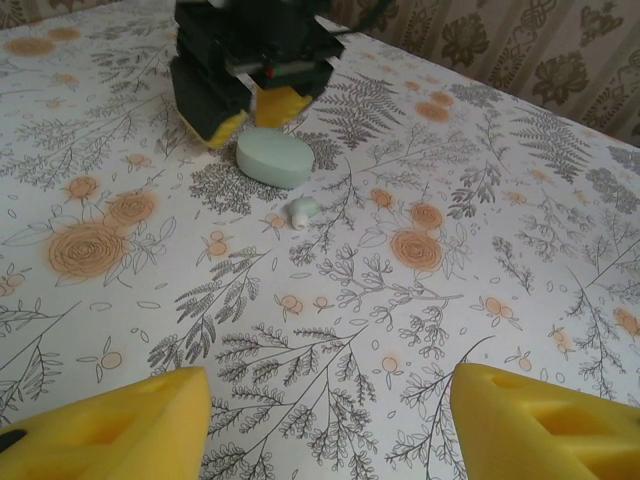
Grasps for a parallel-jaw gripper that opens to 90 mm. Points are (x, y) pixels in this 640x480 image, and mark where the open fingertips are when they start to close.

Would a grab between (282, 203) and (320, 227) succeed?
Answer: Yes

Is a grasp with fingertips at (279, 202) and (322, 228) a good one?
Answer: Yes

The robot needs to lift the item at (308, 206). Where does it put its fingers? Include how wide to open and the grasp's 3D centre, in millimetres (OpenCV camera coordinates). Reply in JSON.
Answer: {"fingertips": [[283, 203], [319, 225]], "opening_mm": 32, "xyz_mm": [-16, -19, 285]}

